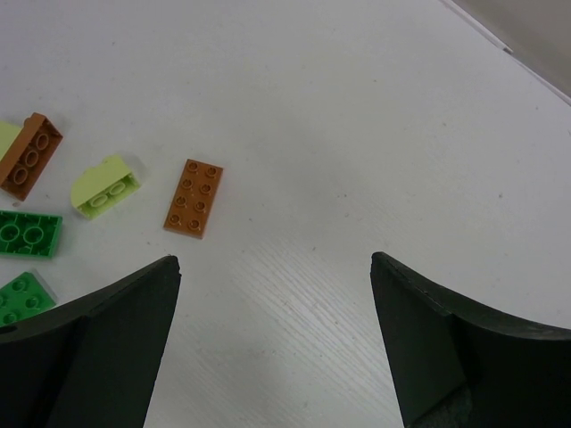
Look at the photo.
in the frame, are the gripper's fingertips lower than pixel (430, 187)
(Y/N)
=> Y
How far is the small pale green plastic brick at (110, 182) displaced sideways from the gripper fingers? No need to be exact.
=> 13 cm left
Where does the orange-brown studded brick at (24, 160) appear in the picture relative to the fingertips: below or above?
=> above
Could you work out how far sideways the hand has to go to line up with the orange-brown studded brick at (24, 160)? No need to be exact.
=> 19 cm left
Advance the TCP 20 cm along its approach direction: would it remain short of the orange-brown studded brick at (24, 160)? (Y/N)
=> N
